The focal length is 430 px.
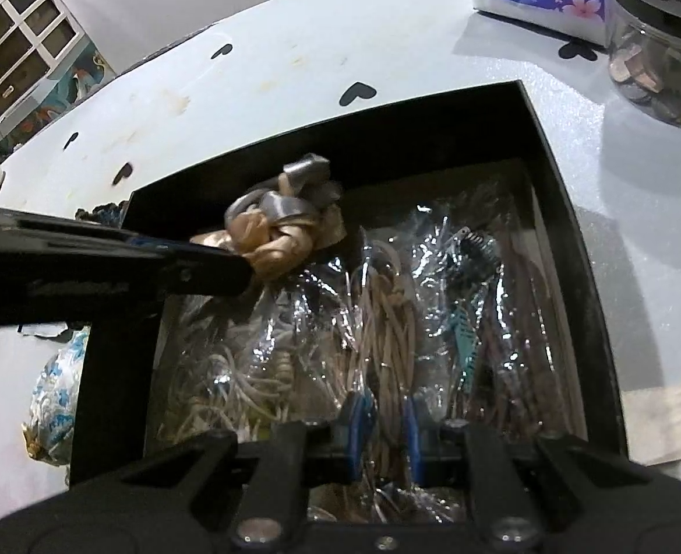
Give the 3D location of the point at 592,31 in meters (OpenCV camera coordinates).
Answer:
(0.164, -0.171, 0.223)

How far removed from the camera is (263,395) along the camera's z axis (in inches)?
6.47

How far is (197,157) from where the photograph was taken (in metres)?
0.329

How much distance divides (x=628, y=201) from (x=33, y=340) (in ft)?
1.486

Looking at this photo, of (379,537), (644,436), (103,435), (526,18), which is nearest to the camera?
(379,537)

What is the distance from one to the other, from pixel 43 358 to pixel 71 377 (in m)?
0.140

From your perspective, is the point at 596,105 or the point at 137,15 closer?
the point at 596,105

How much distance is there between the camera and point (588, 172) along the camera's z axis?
7.67 inches

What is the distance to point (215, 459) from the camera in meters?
0.075

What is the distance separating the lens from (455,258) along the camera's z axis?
16.9 cm

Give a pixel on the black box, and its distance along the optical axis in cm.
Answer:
[568,220], 11.8 cm

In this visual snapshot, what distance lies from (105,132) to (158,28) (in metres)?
0.838

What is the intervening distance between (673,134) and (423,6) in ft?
0.801

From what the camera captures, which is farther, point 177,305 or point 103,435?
point 177,305

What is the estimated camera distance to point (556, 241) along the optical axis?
143 millimetres

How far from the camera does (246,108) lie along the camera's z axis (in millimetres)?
337

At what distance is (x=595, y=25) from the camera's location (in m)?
0.216

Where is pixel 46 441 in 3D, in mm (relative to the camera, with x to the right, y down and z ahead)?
(-172, 89, 193)
